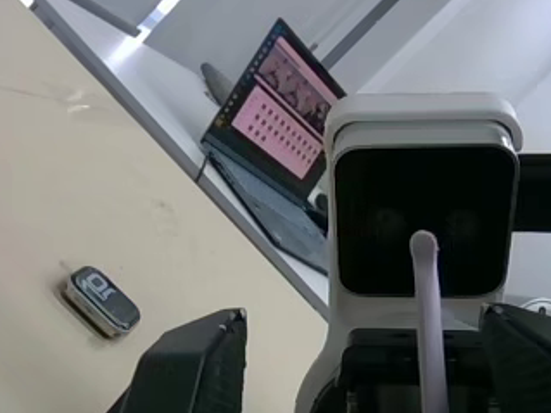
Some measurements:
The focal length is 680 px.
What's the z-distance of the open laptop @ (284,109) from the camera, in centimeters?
I'd estimate 120.6 cm.

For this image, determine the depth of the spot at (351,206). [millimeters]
It's about 161 mm away.

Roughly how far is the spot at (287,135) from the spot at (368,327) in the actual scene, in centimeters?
Roughly 108.1 cm in a straight line.

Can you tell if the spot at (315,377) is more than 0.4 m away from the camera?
nope

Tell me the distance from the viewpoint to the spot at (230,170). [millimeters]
Somewhere near 1088 mm.

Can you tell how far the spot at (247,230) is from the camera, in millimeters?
966 mm, roughly.

